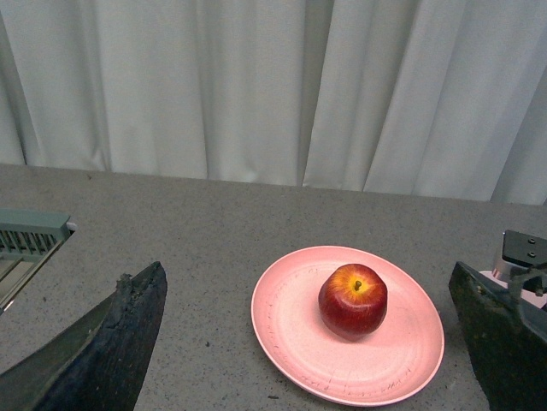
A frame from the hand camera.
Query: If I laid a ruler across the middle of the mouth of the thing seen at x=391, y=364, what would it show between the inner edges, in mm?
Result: approximately 212 millimeters
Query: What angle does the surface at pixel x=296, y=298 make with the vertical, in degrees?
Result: approximately 85°
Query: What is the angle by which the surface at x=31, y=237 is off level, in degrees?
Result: approximately 87°
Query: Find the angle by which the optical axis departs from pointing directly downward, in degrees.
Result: approximately 57°
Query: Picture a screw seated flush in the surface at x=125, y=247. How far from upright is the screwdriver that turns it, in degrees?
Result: approximately 0°
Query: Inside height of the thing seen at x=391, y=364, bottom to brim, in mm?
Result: approximately 23 millimeters
